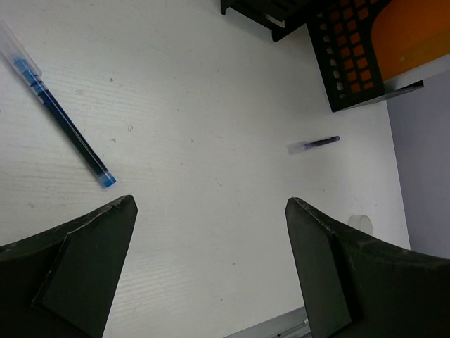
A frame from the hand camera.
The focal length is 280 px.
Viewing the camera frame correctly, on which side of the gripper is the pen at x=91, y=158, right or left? Left
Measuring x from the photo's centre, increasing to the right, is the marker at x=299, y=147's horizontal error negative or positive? Positive
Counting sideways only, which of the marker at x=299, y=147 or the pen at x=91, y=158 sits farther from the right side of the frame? The pen
